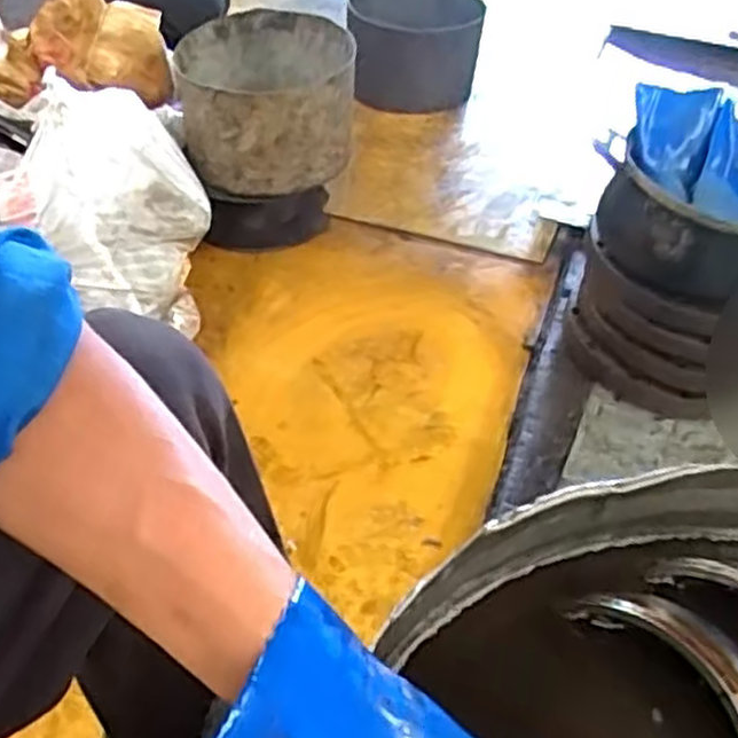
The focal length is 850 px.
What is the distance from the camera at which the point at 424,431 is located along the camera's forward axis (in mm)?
1135

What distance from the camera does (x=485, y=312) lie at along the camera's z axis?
1.302 metres

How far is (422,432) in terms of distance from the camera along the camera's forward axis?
113.4 centimetres

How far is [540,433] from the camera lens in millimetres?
1108

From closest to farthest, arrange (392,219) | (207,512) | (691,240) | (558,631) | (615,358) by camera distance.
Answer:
(207,512), (558,631), (691,240), (615,358), (392,219)

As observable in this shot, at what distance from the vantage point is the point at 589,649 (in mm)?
546

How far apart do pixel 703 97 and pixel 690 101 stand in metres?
0.014

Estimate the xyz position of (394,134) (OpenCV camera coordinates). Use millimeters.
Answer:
(46, -438, 1590)

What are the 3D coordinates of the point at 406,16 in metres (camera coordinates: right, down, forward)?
(0.068, -0.658, 1.581)

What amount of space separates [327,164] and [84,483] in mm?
1023

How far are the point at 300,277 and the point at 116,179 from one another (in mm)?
324

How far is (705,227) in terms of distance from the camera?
974 millimetres

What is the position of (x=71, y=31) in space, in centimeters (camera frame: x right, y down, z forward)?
(-44.0, -50.2, 119.7)

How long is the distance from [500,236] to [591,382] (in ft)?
1.199

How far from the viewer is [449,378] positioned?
120.3 centimetres

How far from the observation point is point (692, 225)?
98.1cm

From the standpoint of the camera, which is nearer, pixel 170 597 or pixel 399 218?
pixel 170 597

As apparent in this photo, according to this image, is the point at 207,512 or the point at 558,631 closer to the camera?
the point at 207,512

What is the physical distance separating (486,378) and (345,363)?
0.193m

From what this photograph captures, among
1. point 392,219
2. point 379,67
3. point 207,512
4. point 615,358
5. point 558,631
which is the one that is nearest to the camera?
point 207,512

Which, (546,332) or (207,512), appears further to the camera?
(546,332)

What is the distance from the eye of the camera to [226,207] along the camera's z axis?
4.552ft

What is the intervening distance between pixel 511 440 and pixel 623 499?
0.544m
